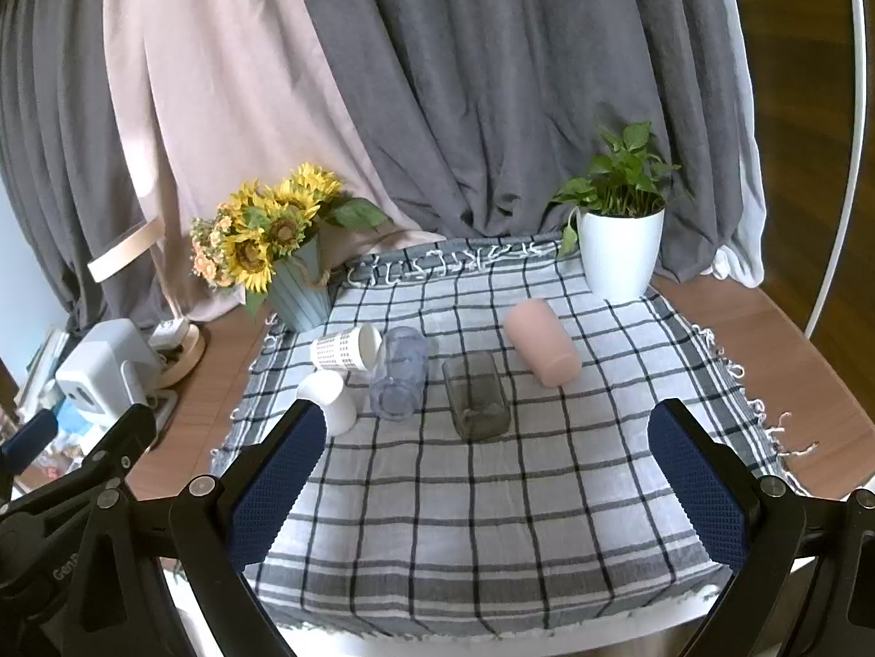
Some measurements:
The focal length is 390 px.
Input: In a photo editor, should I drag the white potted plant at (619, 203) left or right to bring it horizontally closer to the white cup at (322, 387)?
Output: Left.
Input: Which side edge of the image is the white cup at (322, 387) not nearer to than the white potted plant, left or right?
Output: Right.
